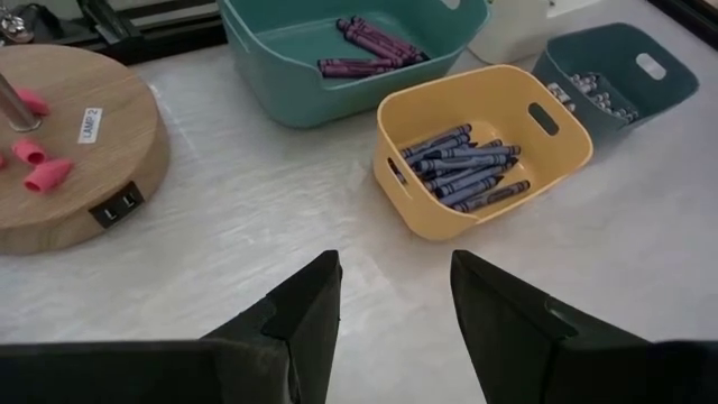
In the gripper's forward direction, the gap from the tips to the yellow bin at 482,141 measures 9.2 inches.
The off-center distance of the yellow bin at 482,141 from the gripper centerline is 3.9 inches right.
